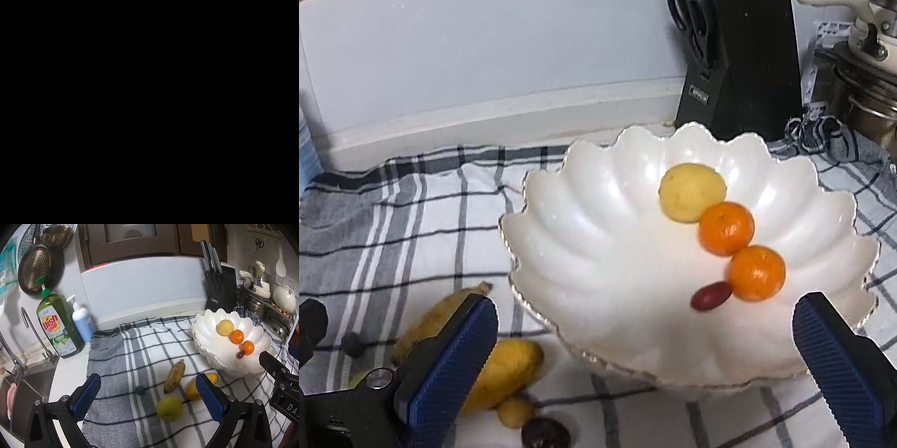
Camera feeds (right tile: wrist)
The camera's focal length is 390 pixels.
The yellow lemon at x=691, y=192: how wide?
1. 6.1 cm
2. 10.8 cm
1
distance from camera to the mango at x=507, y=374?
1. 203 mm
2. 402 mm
1
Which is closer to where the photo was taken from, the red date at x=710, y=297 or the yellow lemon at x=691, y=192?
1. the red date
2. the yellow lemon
1
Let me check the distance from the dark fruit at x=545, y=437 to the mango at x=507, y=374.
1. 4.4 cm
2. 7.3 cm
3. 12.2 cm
1
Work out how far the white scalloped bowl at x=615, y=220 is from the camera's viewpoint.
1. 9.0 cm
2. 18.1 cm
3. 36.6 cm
3
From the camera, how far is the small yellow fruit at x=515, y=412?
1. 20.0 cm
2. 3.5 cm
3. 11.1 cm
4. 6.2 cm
1
